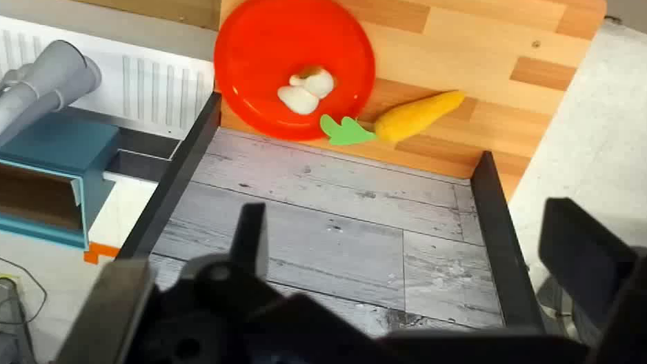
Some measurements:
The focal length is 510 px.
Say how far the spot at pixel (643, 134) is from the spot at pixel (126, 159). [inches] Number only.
44.7

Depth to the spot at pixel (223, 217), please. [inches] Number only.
20.3

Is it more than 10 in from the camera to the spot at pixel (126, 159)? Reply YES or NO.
YES

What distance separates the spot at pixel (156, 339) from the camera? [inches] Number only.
3.8

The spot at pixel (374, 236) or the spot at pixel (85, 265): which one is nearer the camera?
spot at pixel (374, 236)

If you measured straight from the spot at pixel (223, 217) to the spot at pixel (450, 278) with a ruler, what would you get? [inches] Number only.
9.2

